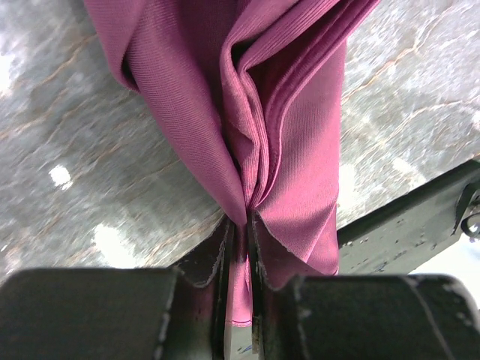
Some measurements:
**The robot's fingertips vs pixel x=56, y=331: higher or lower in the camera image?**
Higher.

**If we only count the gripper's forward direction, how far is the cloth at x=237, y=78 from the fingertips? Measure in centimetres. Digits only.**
1.3

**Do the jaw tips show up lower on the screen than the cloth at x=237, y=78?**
Yep.

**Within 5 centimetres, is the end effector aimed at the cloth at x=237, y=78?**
Nope.

